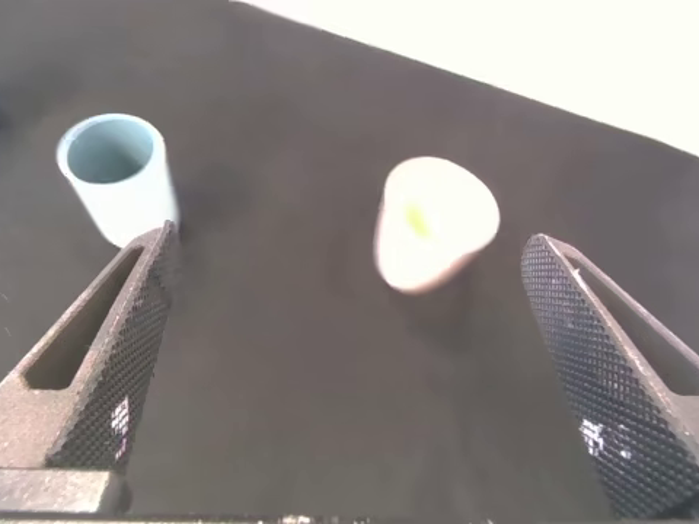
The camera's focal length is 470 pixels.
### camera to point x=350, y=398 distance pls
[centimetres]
About 38.0cm.

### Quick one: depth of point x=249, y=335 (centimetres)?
About 39.1cm.

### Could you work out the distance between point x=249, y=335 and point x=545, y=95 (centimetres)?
About 46.9cm.

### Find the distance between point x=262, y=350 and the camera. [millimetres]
About 387mm.

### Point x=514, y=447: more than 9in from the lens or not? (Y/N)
Y.

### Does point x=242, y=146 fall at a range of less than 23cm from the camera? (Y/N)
N.

